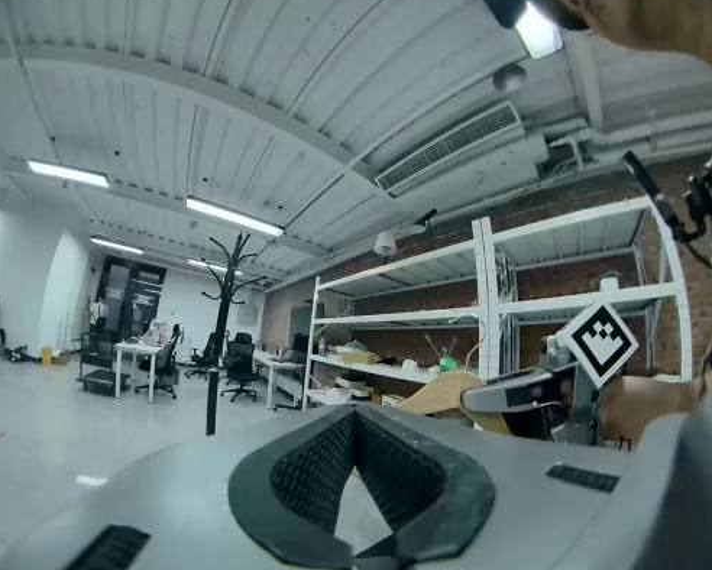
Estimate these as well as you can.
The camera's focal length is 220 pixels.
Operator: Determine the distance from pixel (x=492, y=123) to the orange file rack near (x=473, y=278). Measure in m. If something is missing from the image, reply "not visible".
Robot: not visible
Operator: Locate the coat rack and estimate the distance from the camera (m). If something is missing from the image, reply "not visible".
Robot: (x=222, y=332), 1.01 m
